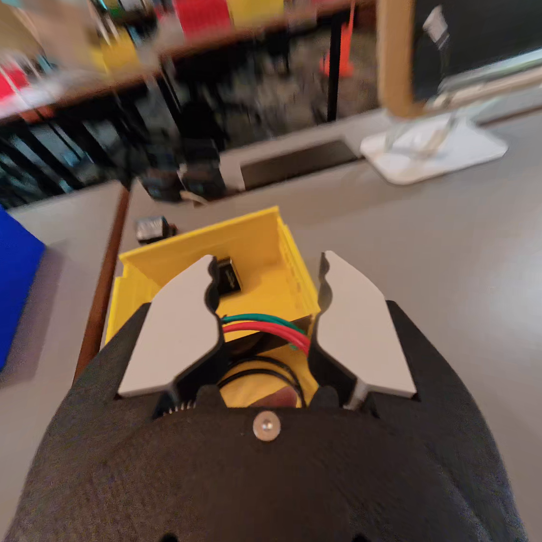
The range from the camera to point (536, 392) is 9.2 inches.
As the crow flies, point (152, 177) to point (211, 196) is 4.8 inches.
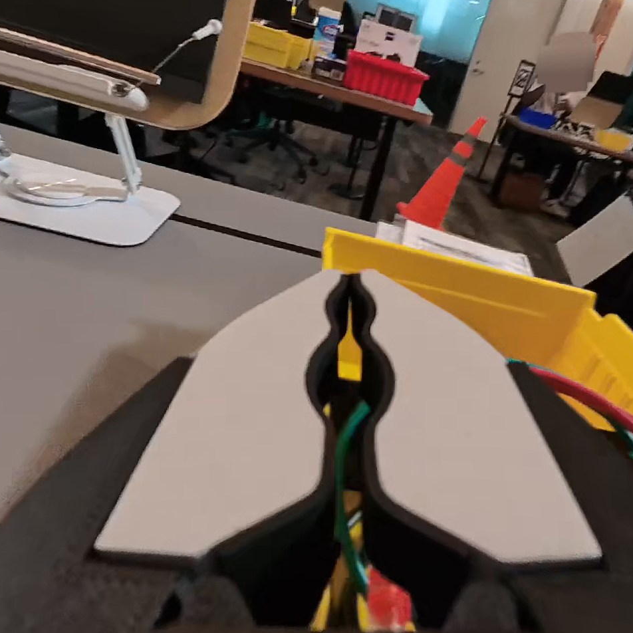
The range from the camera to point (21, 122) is 97.1 inches.
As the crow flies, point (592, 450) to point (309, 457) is 1.7 inches.
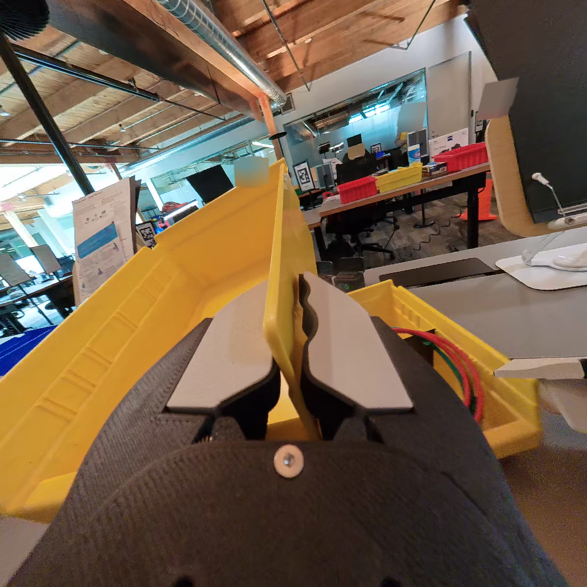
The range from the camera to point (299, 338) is 4.5 inches.
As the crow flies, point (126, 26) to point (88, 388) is 138.3 inches.
